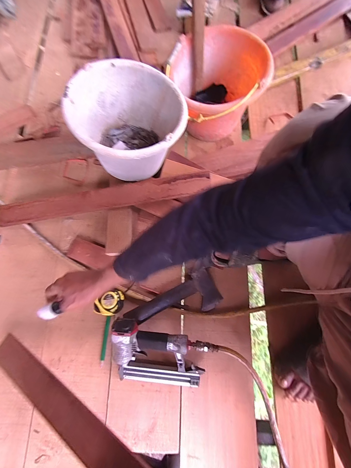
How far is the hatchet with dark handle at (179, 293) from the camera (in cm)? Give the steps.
Opposite edges: (124, 318), (209, 267)
Physical size ≈ 27.6 cm
Apparent size = √((209 − 124)² + (318 − 267)²) = 99 px
Focal length ≈ 200 px
Distance = focal length × physical size ÷ apparent size = 200 × 27.6 ÷ 99 = 55.8 cm
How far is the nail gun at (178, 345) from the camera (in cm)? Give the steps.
Opposite edges: (111, 344), (204, 372)
Physical size ≈ 24.5 cm
Apparent size = √((204 − 111)² + (372 − 344)²) = 97 px
Distance = focal length × physical size ÷ apparent size = 200 × 24.5 ÷ 97 = 50.5 cm
